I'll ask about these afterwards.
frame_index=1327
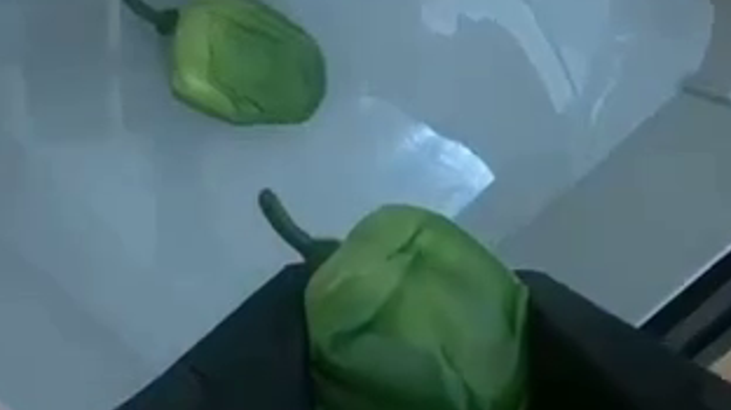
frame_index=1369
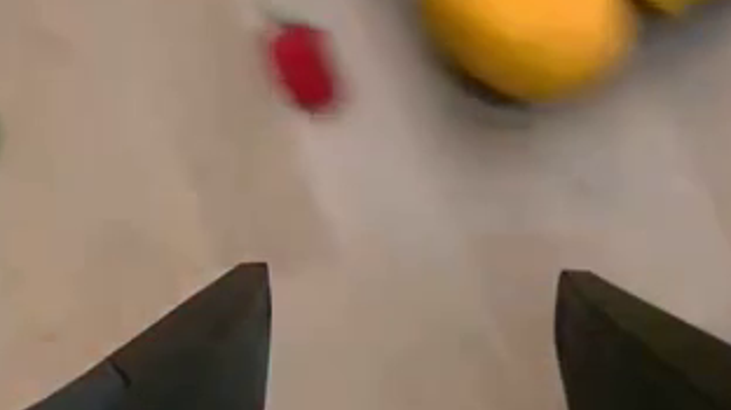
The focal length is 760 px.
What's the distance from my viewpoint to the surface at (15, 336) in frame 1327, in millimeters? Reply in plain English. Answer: I'd estimate 169 mm.
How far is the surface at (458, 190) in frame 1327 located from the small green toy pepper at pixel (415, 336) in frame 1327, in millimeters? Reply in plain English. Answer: Close to 122 mm.
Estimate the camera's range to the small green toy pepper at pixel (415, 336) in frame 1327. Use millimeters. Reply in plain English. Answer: Roughly 85 mm from the viewpoint.
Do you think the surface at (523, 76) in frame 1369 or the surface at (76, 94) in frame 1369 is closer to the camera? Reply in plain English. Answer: The nearer one is the surface at (523, 76) in frame 1369.
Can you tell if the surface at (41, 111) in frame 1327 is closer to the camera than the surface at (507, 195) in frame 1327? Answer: yes
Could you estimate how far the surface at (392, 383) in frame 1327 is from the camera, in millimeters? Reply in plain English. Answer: 85 mm or so.
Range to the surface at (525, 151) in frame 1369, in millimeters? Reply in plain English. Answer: I'd estimate 301 mm.
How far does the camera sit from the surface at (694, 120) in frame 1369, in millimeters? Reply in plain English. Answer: Somewhere near 294 mm.
